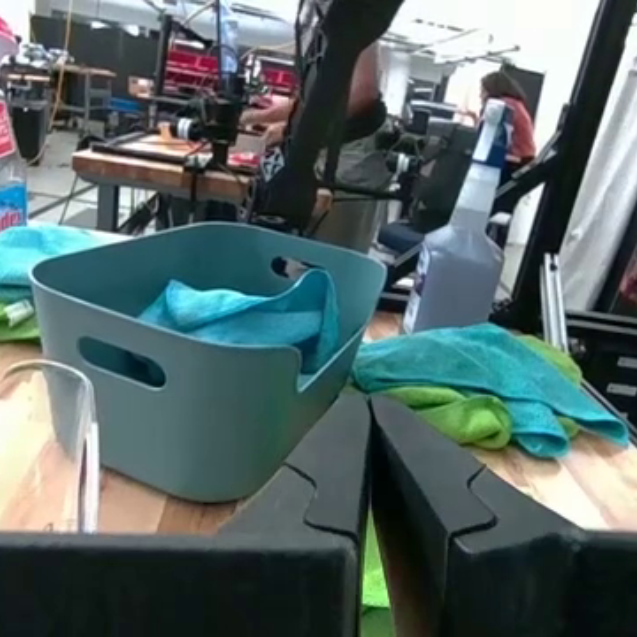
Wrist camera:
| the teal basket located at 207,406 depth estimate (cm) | 34.1 |
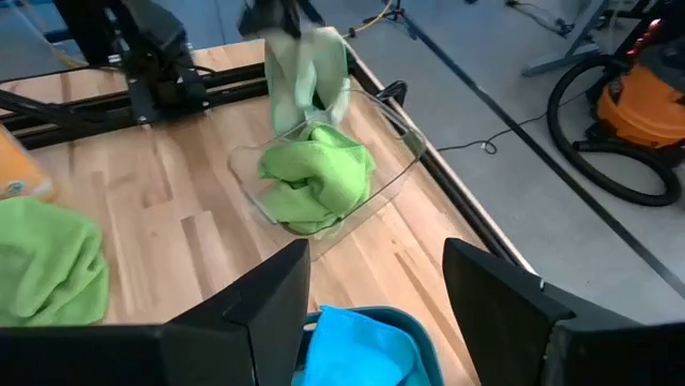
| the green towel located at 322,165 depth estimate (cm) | 41.7 |
